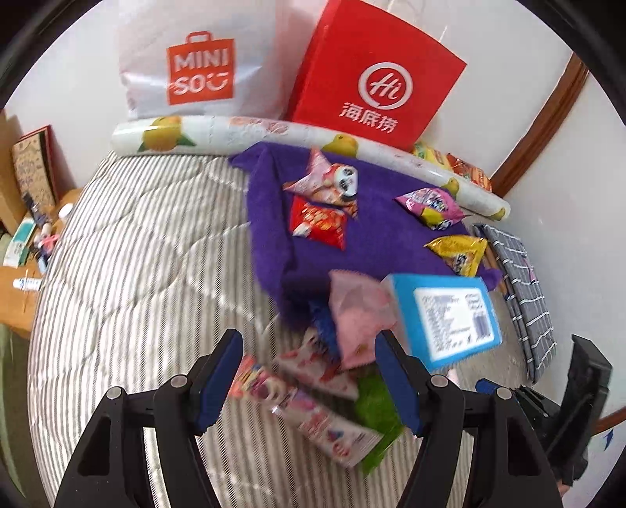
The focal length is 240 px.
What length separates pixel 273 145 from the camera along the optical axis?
0.279 m

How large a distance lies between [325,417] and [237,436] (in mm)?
69

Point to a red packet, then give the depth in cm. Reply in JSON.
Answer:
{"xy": [319, 224], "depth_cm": 24.4}

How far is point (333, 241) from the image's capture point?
25.3cm

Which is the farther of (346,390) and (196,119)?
(196,119)

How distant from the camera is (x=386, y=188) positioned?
355 millimetres

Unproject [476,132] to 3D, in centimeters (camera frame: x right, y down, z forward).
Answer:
(45.3, -37.7, 44.8)

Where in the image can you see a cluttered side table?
(19, 242)

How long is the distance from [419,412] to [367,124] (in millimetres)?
395

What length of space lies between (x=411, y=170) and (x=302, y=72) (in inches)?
9.60

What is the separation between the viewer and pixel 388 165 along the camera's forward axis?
342mm

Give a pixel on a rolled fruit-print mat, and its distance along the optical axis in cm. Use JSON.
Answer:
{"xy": [274, 134], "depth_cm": 27.4}

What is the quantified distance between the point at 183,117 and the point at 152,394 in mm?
312

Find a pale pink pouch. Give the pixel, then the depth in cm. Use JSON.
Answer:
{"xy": [358, 316], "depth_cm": 16.7}

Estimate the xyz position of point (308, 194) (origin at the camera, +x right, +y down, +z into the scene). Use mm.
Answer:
(0, -91, 272)

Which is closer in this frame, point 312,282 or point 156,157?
point 312,282

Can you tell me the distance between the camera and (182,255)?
208mm

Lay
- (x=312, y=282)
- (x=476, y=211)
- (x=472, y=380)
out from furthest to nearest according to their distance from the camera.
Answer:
(x=476, y=211) > (x=472, y=380) > (x=312, y=282)

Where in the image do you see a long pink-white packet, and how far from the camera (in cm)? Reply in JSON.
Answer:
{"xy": [308, 406], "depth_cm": 15.1}

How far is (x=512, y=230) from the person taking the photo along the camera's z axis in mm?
576

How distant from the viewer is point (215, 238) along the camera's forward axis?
23.0 centimetres

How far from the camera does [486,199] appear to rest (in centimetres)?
44.0

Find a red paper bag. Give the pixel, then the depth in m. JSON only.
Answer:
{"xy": [376, 78], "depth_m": 0.254}
